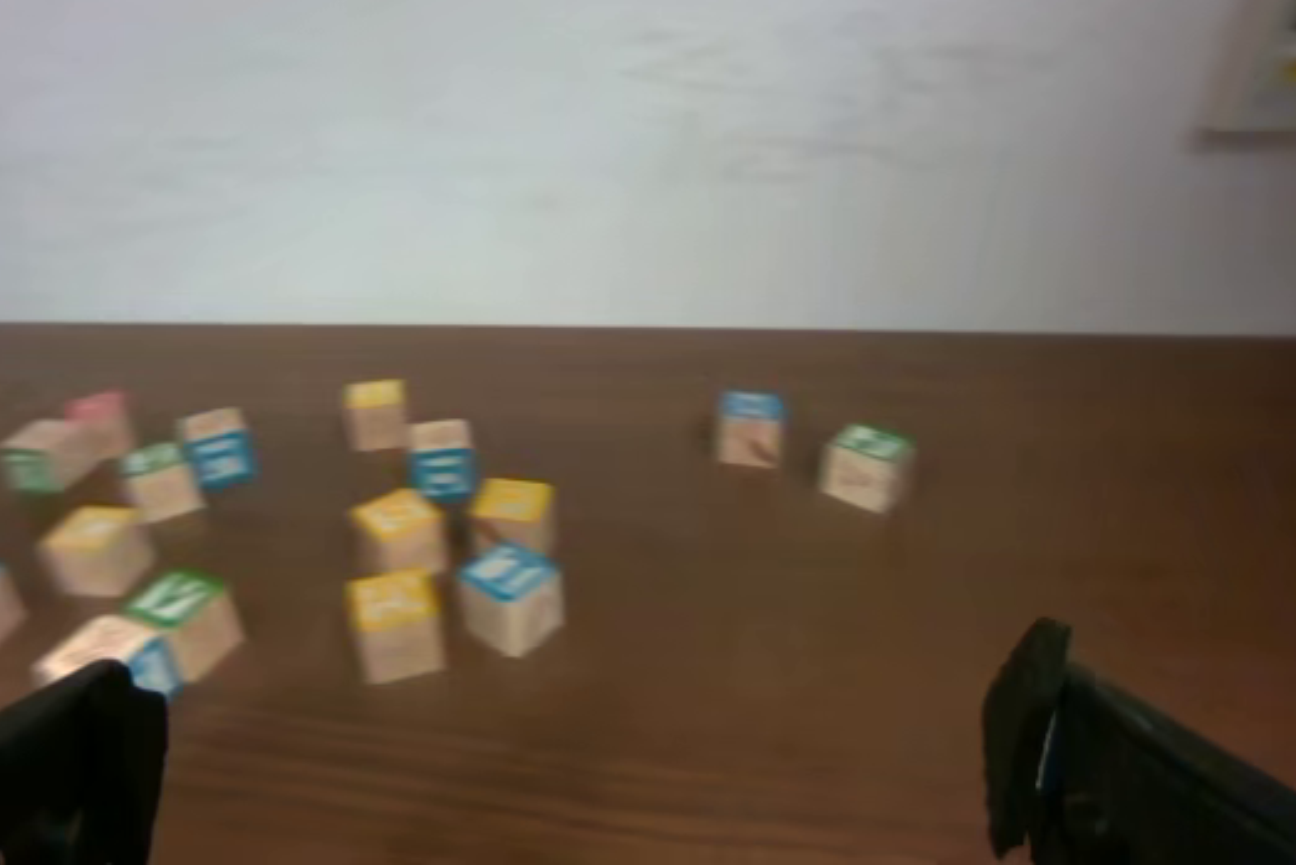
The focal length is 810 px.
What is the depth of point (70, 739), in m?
0.076
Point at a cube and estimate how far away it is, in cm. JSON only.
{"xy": [395, 613], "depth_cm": 31.3}
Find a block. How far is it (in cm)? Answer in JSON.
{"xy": [184, 608], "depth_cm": 32.3}
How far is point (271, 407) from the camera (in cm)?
53.7
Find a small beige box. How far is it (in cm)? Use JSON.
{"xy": [97, 551], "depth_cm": 36.3}
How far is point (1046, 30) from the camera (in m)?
0.496
